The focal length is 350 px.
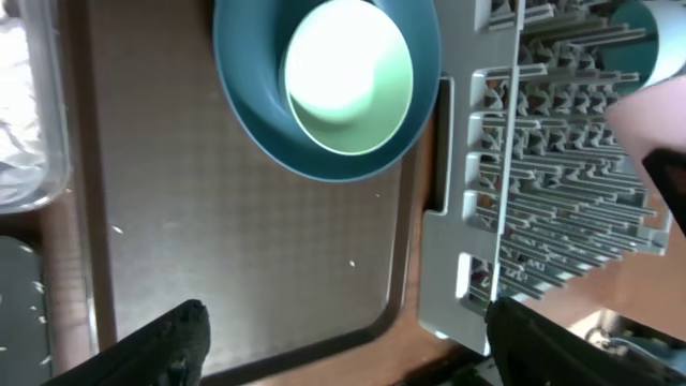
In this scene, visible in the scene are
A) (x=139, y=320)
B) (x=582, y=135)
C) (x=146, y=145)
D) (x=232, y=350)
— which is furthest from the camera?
(x=582, y=135)

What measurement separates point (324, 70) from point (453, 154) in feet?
0.53

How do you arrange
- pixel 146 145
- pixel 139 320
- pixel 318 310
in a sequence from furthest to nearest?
pixel 318 310, pixel 139 320, pixel 146 145

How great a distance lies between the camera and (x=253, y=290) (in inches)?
12.72

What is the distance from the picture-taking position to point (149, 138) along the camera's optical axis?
25.6 centimetres

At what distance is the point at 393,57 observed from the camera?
0.997 feet

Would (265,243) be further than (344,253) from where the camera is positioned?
No

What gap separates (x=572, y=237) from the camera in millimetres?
562

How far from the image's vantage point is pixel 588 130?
54.9cm

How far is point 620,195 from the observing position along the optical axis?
0.64m

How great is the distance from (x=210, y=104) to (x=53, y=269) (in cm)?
16.0

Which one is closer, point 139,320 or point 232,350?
point 139,320

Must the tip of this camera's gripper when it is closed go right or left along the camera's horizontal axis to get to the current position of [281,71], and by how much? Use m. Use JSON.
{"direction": "left", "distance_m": 0.048}

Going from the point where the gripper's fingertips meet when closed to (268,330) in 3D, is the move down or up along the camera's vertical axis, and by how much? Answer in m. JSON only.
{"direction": "down", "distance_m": 0.101}

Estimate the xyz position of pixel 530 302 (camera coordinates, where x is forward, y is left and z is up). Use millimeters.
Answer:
(589, -315, -187)

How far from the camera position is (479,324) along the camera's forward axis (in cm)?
37.1

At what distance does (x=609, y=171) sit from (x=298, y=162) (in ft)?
2.01

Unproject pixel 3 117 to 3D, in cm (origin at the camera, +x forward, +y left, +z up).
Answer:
(19.0, 18.9, 4.2)

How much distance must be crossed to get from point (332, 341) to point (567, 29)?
18.27 inches

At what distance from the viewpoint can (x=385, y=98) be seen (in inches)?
12.52

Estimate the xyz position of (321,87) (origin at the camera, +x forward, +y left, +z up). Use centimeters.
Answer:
(31.3, 2.2, 9.5)

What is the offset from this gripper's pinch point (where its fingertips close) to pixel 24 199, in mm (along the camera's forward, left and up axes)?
(53, 137, 31)

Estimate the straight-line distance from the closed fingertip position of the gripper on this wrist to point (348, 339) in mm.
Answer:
326

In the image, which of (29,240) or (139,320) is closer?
(29,240)

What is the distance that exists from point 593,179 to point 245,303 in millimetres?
595

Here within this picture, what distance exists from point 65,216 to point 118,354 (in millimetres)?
230

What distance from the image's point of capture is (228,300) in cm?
31.3
